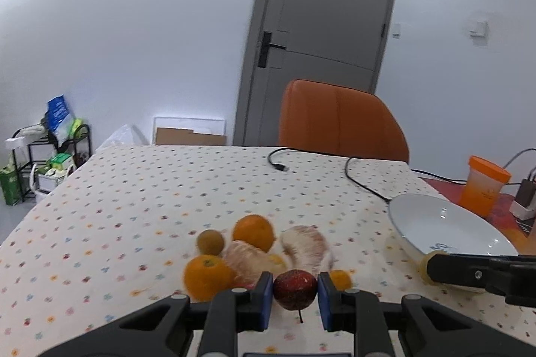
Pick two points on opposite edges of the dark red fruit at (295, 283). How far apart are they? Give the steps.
True size: about 2.1 cm
Edge pixels: (295, 269), (295, 310)
Size in the image = 310 - 269 = 41 px
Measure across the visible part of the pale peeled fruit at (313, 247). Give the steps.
True size: about 3.9 cm
Edge pixels: (291, 258), (326, 241)
Size in the image = sqrt((326 - 291)^2 + (258 - 241)^2) = 39 px
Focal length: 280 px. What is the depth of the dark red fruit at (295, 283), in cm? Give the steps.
Distance from the camera = focal length * true size / size in the image = 280 * 2.1 / 41 = 14.3 cm
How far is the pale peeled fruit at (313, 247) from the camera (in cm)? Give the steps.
Distance from the camera = focal length * true size / size in the image = 280 * 3.9 / 39 = 28.0 cm
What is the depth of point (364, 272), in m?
0.28
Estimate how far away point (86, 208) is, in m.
0.27
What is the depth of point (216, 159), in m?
0.48
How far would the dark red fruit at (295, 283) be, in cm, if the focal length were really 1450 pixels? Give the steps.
Distance from the camera = focal length * true size / size in the image = 1450 * 2.1 / 41 = 74.3 cm
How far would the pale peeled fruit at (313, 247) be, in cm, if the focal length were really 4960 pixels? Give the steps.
Distance from the camera = focal length * true size / size in the image = 4960 * 3.9 / 39 = 496.0 cm
